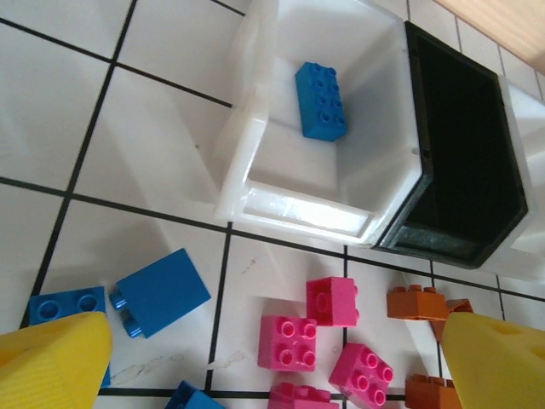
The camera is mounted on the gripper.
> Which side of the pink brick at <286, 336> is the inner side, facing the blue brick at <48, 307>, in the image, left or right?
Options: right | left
left
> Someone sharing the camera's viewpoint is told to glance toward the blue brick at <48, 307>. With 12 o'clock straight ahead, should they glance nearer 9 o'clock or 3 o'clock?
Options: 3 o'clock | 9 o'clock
9 o'clock
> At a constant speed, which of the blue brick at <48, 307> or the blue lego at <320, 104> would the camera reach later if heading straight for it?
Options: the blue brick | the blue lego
the blue lego
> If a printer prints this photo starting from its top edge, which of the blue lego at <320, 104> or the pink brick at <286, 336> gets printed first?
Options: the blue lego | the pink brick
the blue lego
